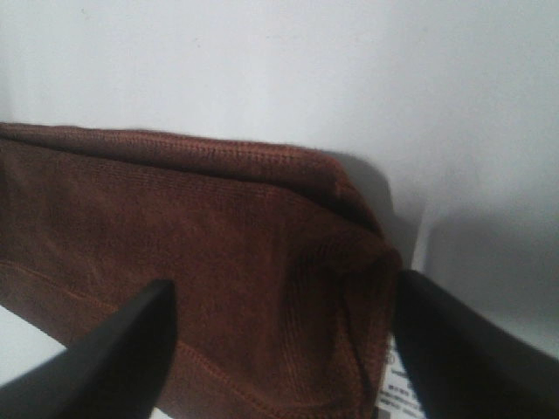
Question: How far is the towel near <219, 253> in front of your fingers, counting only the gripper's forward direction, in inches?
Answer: ~1.9 inches

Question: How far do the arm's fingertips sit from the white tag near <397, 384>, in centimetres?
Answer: ~5.7 centimetres

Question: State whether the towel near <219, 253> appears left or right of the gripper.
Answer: Left

